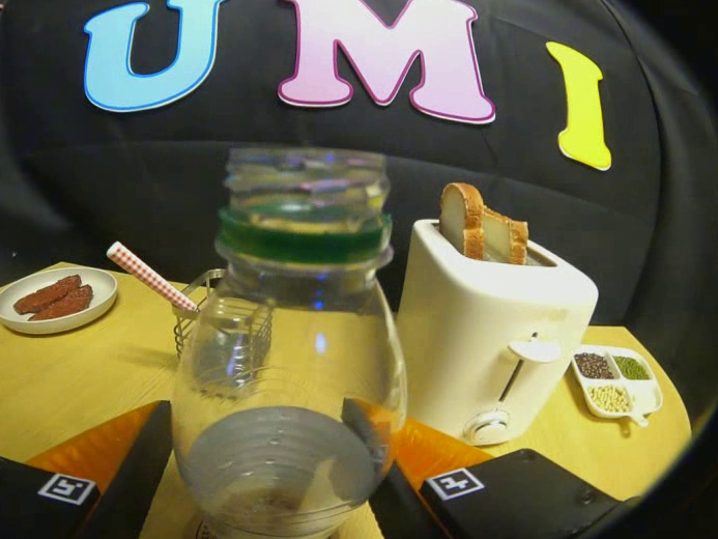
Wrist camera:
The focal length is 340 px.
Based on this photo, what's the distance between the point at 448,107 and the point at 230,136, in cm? 35.1 centimetres
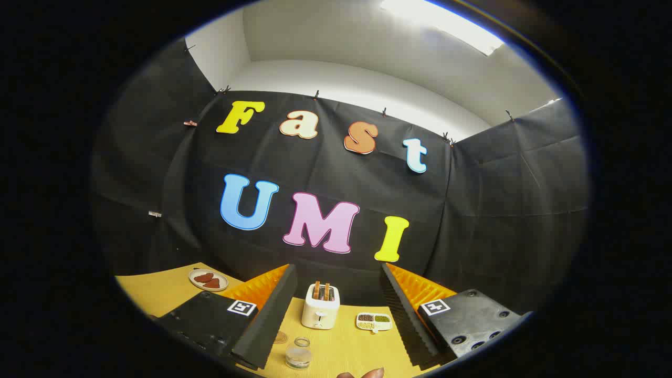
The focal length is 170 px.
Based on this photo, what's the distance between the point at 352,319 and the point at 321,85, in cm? 222.7 centimetres
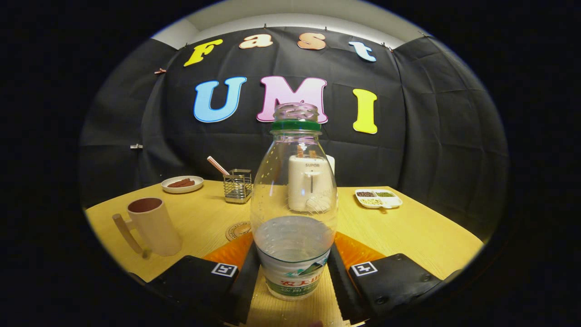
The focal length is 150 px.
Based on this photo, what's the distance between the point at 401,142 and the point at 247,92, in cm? 91.8 centimetres
